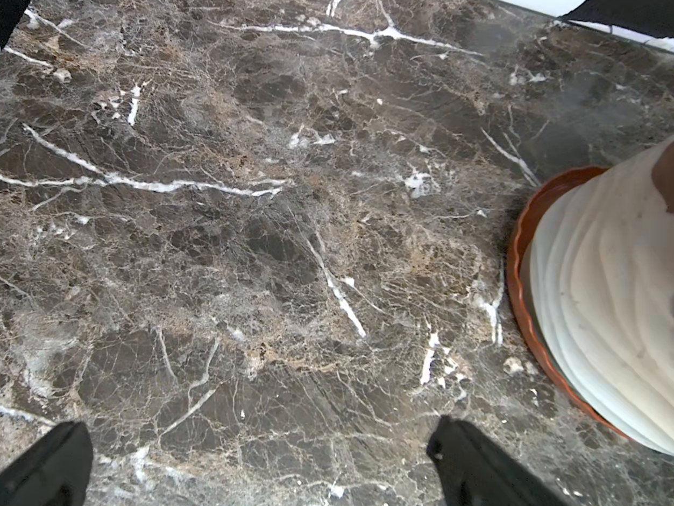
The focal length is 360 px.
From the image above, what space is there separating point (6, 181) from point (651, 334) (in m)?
0.443

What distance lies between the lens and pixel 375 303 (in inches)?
12.23

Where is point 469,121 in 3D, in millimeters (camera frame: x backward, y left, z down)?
(-389, -127, -123)

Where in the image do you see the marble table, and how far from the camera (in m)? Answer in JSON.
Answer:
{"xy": [201, 254], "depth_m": 0.277}

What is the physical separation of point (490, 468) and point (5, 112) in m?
0.389

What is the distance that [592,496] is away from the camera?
322mm

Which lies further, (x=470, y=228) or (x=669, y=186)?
(x=470, y=228)

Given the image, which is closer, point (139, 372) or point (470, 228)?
point (139, 372)

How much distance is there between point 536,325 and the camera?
0.315 m

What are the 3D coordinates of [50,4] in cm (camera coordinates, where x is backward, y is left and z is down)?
(-29.1, 27.6, -22.7)

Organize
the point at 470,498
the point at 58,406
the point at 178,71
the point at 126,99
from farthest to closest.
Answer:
the point at 178,71 > the point at 126,99 > the point at 58,406 > the point at 470,498

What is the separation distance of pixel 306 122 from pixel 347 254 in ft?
0.406

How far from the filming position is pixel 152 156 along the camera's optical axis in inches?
11.21

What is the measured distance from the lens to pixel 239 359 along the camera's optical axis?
0.267 metres

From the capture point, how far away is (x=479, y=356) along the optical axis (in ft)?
1.067

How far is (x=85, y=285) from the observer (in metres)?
0.245

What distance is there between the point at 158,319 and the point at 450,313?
23.6cm

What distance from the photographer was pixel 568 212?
0.307 metres
